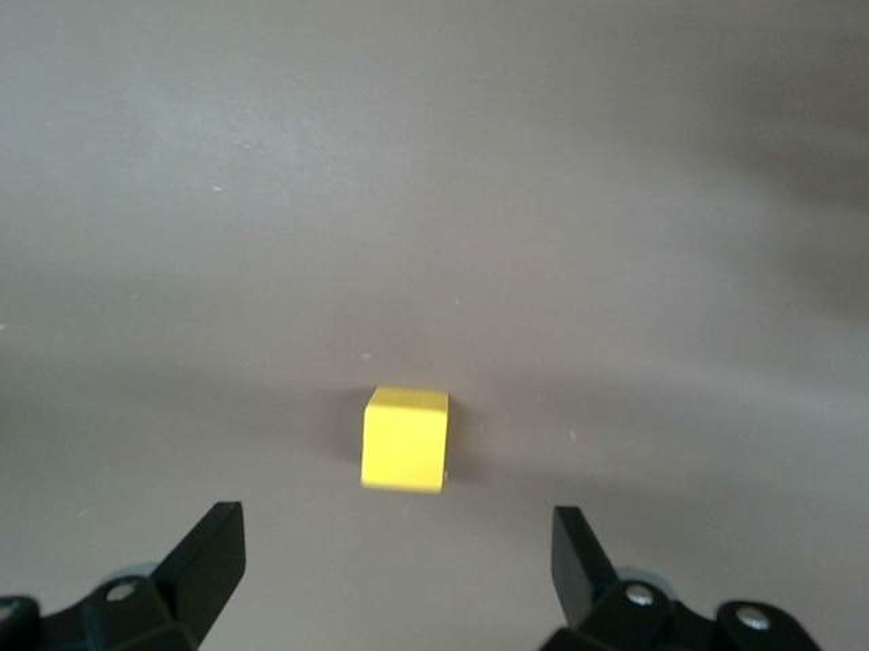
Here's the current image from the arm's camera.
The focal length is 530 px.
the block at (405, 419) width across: 5.0 centimetres
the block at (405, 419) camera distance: 31.2 centimetres
